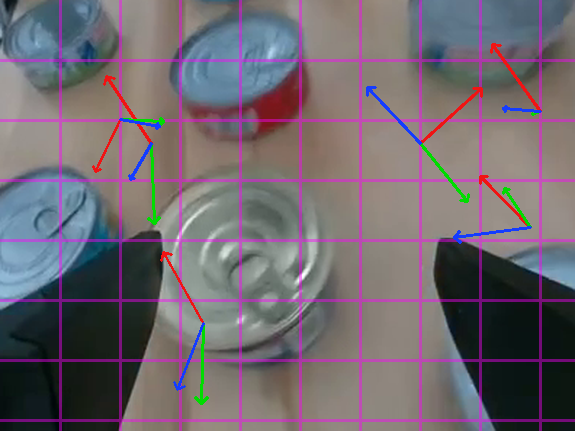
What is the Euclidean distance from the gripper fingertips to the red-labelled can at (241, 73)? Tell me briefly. Looks like 19.1 cm.
